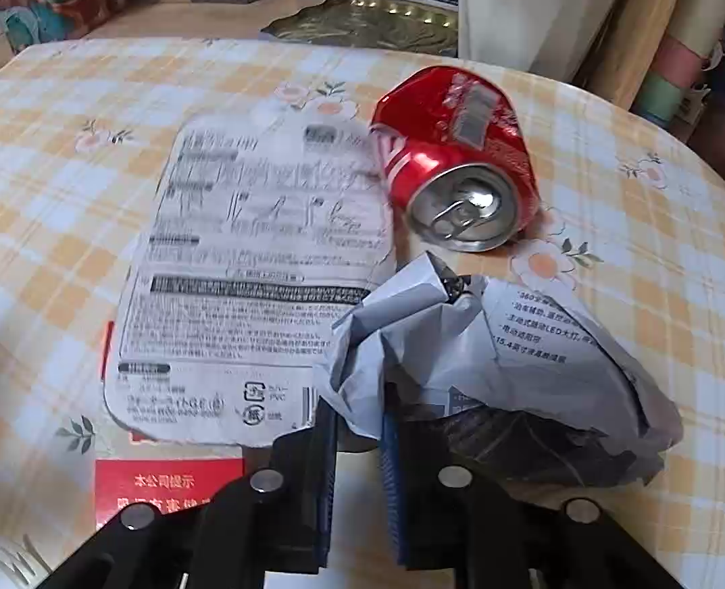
I want the one farther from the camera, the dented red can or point 617,392. Answer in a sentence.
Answer: The dented red can is further away.
Locate the tabletop and estimate the distance from the camera (m).
Answer: 694,298, 0.204 meters
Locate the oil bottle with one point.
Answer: This photo doesn't show any oil bottle.
